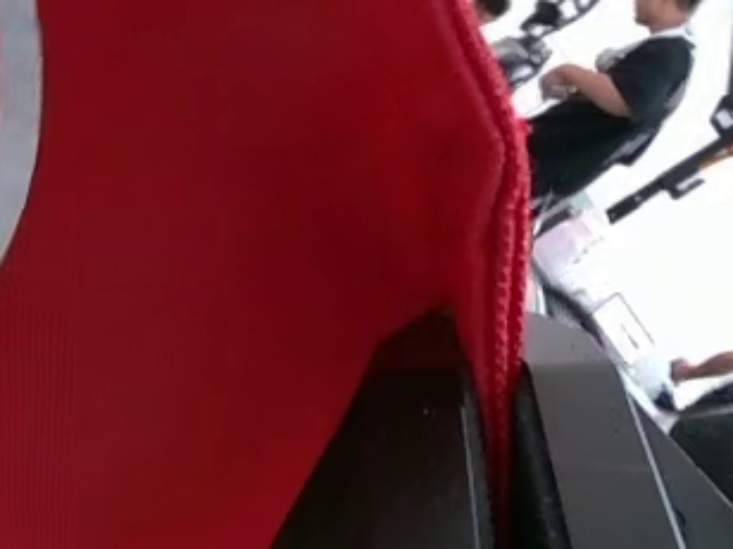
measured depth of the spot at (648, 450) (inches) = 2.7
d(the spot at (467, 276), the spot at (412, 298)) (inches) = 0.6
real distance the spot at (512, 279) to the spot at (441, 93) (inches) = 0.6
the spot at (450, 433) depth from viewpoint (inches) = 2.7
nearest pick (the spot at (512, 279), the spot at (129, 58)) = spot at (512, 279)
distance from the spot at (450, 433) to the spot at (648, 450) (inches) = 0.6
